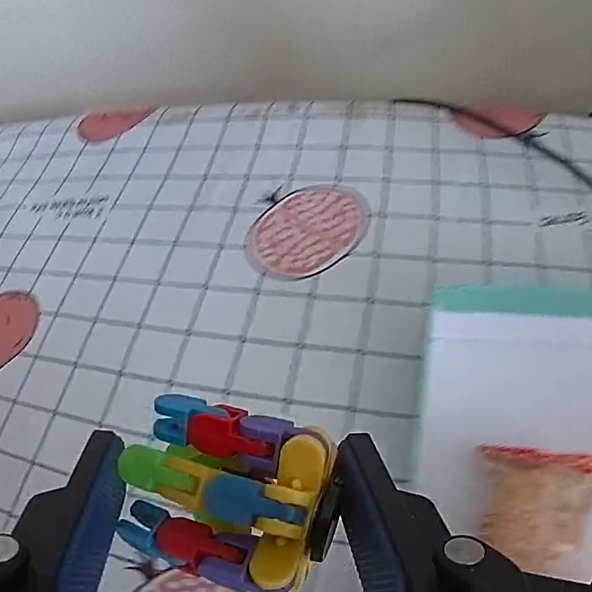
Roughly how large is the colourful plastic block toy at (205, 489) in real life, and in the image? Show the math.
True span ≈ 4.3 cm
Edge pixels: (118, 467), (332, 523)
Span in the image = √((332 − 118)² + (523 − 467)²) = 221 px
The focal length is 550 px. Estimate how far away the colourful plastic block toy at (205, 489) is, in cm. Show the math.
Depth = focal length × true span / span in the image = 550 × 4.3 / 221 = 10.7 cm
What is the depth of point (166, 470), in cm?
10.2
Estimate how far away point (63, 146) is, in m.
0.431
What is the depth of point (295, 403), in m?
0.243
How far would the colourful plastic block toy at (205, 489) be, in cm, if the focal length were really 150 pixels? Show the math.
Depth = focal length × true span / span in the image = 150 × 4.3 / 221 = 2.9 cm
